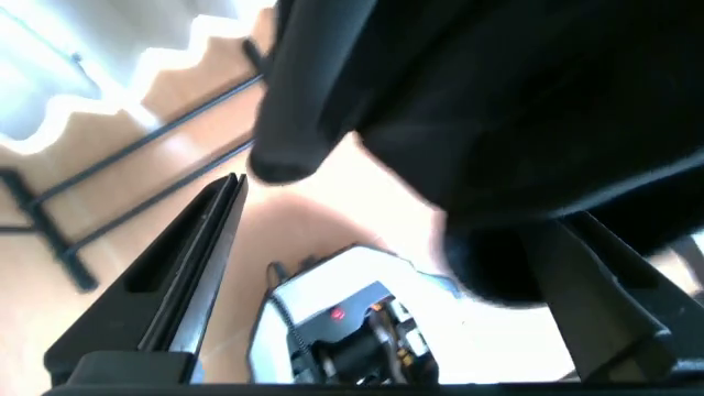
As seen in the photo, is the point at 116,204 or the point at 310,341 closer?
the point at 310,341

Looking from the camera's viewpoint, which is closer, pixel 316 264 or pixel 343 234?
pixel 316 264

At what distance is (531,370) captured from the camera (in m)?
1.076

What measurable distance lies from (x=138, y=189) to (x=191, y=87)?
35.0 centimetres

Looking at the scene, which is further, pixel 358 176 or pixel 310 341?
pixel 358 176

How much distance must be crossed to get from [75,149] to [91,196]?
146 mm

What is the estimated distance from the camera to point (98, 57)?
0.861 metres

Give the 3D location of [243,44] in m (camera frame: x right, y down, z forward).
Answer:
(-0.336, -0.490, 1.144)

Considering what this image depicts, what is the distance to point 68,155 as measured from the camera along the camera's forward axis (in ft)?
3.345

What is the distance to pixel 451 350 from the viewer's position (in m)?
0.887

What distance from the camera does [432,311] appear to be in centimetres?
89.5

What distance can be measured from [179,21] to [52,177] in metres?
0.569

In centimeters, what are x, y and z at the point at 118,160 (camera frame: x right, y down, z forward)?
(-67.3, -11.1, 104.2)

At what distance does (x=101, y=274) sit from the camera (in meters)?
1.003

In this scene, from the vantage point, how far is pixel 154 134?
3.488 feet

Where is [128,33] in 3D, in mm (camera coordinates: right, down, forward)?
(-575, -429, 928)

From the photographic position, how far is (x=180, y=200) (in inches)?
41.91

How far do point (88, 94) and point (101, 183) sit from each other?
9.77 inches

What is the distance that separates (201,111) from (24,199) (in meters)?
0.523

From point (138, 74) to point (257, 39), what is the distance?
37.6 centimetres

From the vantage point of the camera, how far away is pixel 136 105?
107.1 cm
